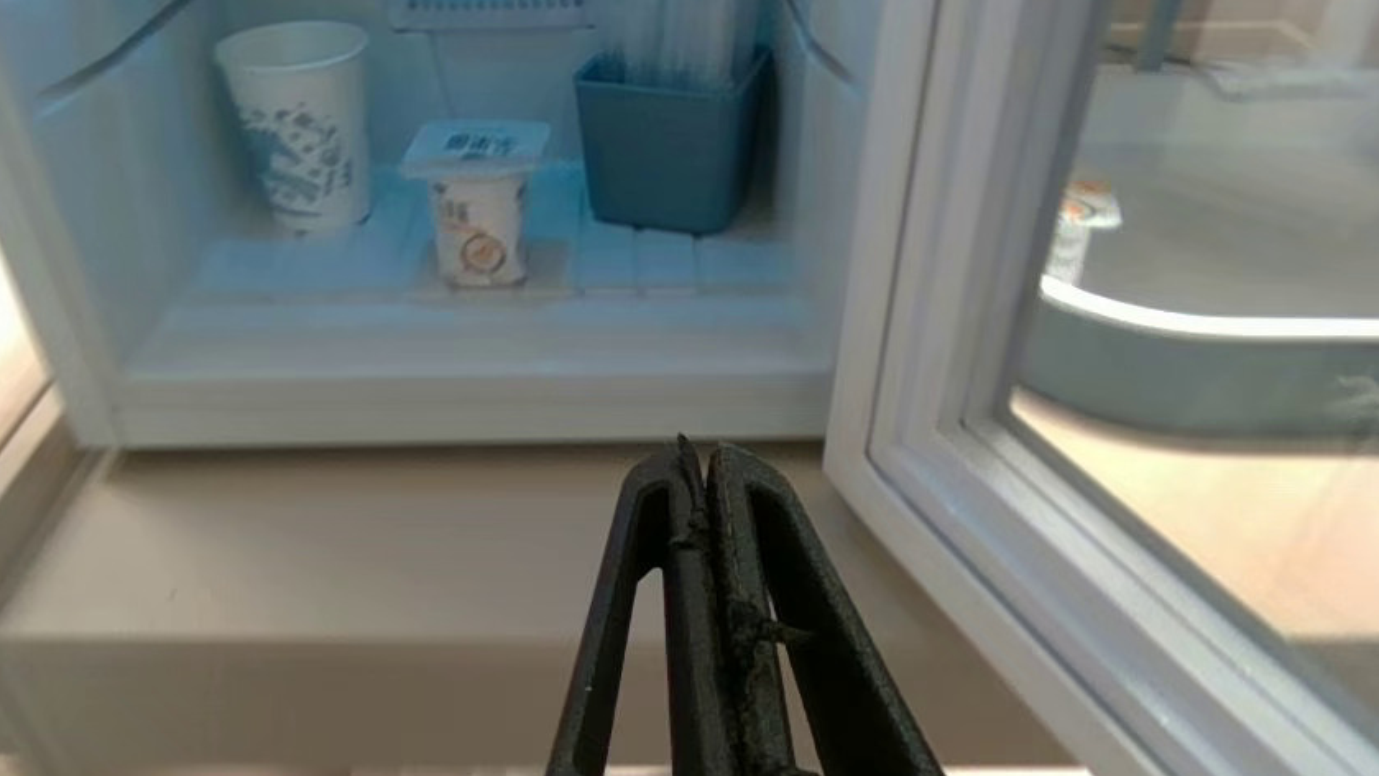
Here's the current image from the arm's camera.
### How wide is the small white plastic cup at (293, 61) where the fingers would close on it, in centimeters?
Close to 5.7 centimeters.

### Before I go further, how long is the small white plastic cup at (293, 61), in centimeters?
Around 10.0 centimeters, longest side.

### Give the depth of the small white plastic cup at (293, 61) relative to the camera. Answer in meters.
About 0.540 meters.

